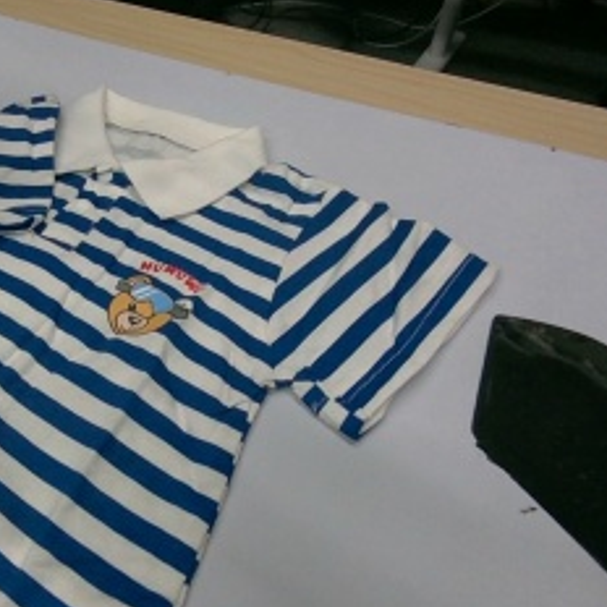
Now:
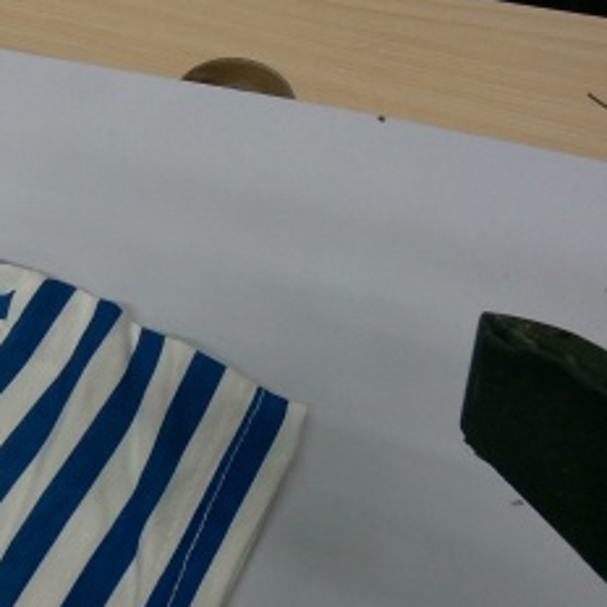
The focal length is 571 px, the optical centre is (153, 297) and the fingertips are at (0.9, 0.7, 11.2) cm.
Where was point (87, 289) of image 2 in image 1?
[365, 198]
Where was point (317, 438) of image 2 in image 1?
[505, 280]
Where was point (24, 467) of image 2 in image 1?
[329, 267]
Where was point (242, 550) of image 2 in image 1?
[458, 320]
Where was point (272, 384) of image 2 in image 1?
[476, 257]
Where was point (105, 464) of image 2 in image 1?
[377, 272]
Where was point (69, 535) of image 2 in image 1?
[353, 299]
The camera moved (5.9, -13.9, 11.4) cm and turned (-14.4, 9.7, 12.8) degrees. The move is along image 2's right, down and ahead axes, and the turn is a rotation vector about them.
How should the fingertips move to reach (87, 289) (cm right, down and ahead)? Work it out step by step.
Match in image 1: (365, 198)
Lens distortion: small
Without the rotation = (365, 198) rotated by (14.4, -9.7, -12.8) degrees = (230, 12)
Disparity in y = 12 − 289 = -277 px
Pixels from centre = 12 − 297 = -285 px
Depth = (focal length × move down − pixels from centre × move ahead) / disparity = (571 × (-13.9) − (-285) × 11.4) / (-277) = (-7936.9 − (-3249)) / (-277) = -4687.9 / (-277) = 16.9 cm
Right of the camera = (x − centre x) × depth / focal length = (87 − 153) × 16.9 / 571 = -2.0 cm
Down from the camera = (y − centre y) × depth / focal length = (289 − 297) × 16.9 / 571 = -0.2 cm
Offset = (right, down, depth) − fingertips = (-2.0, -0.2, 16.9) − (0.9, 0.7, 11.2) = (-2.9, -0.9, 5.7) cm
Would closing now pinch that exact spot? no
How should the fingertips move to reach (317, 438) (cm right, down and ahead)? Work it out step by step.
Match in image 1: (505, 280)
Lens distortion: small
Without the rotation = (505, 280) rotated by (14.4, -9.7, -12.8) degrees = (371, 74)
Disparity in y = 74 − 438 = -364 px
Pixels from centre = 74 − 297 = -223 px
Depth = (focal length × move down − pixels from centre × move ahead) / disparity = (571 × (-13.9) − (-223) × 11.4) / (-364) = (-7936.9 − (-2542.2)) / (-364) = -5394.7 / (-364) = 14.8 cm
Right of the camera = (x − centre x) × depth / focal length = (317 − 153) × 14.8 / 571 = 4.3 cm
Down from the camera = (y − centre y) × depth / focal length = (438 − 297) × 14.8 / 571 = 3.7 cm
Offset = (right, down, depth) − fingertips = (4.3, 3.7, 14.8) − (0.9, 0.7, 11.2) = (3.4, 3.0, 3.6) cm
Would closing now pinch that exact spot? no
